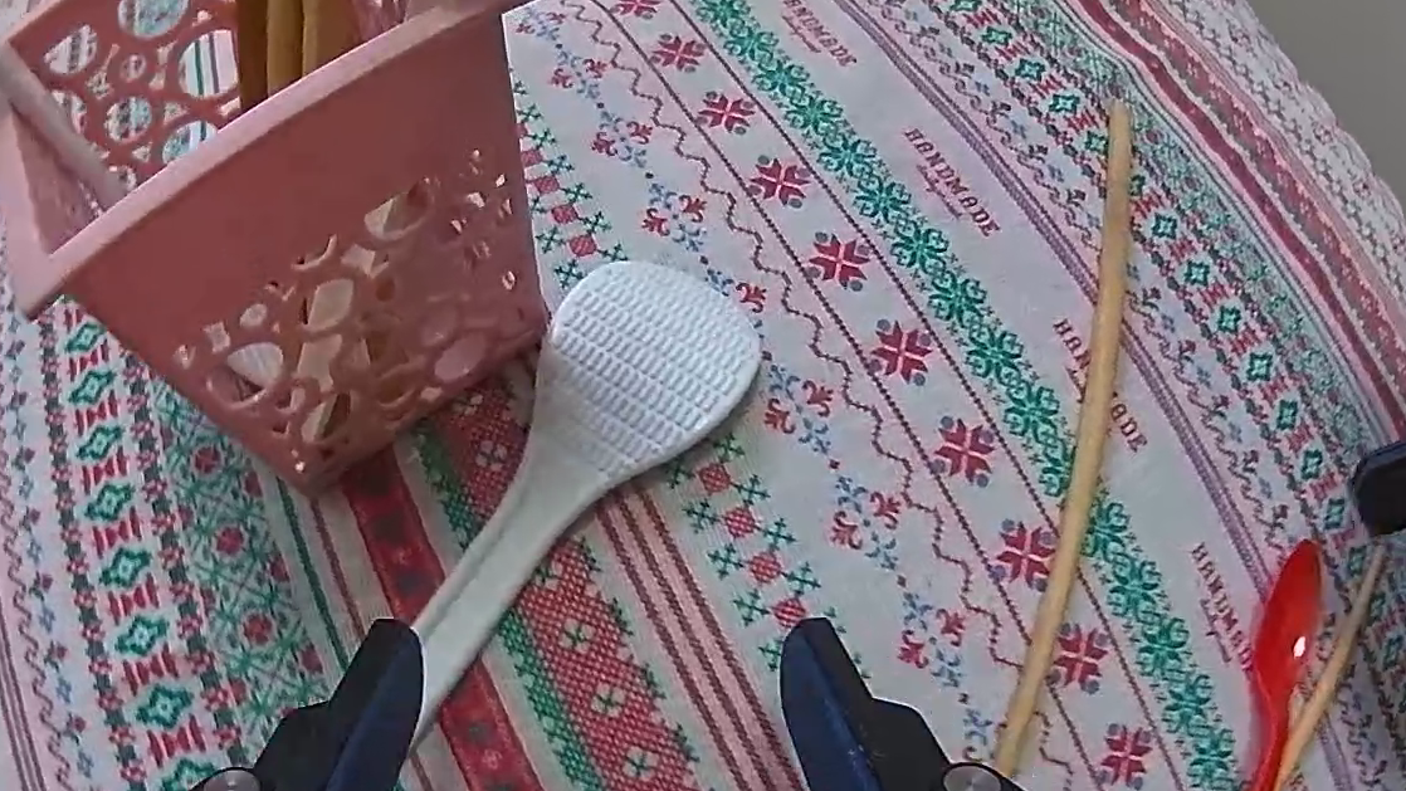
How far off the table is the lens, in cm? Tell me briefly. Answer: It's 15.9 centimeters up.
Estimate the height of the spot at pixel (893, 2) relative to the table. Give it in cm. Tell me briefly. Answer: Its height is 0.0 centimeters.
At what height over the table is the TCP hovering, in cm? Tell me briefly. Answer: The tips are 2.5 centimeters up.
